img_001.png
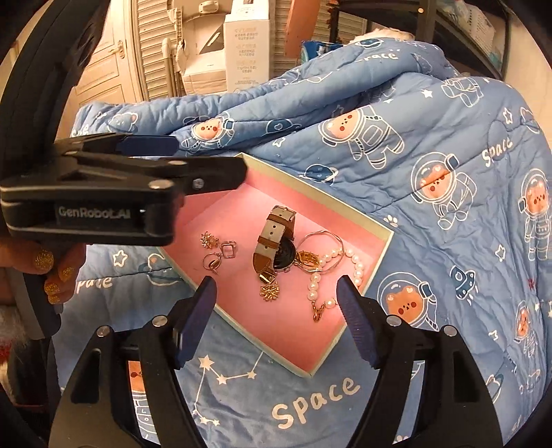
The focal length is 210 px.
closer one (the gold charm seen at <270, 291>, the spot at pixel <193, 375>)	the spot at pixel <193, 375>
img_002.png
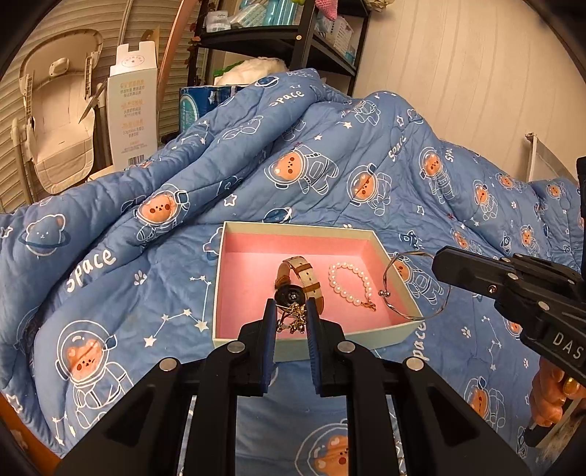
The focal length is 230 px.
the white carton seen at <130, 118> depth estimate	32.8 cm
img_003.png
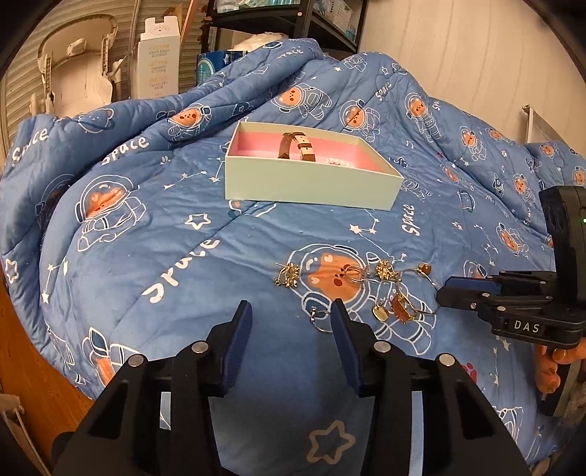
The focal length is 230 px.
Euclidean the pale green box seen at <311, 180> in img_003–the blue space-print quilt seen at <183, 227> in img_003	13.3 cm
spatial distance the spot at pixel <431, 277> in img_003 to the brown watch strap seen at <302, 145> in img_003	20.0 cm
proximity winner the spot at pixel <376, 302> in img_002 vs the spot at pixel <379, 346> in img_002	the spot at pixel <379, 346> in img_002
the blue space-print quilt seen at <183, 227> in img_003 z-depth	17.5 cm
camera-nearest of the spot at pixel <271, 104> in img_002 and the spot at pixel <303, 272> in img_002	the spot at pixel <303, 272> in img_002
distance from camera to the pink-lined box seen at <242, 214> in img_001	25.3 cm
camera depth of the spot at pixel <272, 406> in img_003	9.2 cm
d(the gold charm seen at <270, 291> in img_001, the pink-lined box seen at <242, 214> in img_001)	10.3 cm
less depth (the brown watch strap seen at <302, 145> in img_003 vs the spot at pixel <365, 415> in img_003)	the spot at pixel <365, 415> in img_003
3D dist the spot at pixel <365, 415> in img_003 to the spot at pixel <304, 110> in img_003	45.4 cm
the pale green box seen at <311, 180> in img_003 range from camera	22.3 cm
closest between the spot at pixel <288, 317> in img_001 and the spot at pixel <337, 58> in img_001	the spot at pixel <288, 317> in img_001
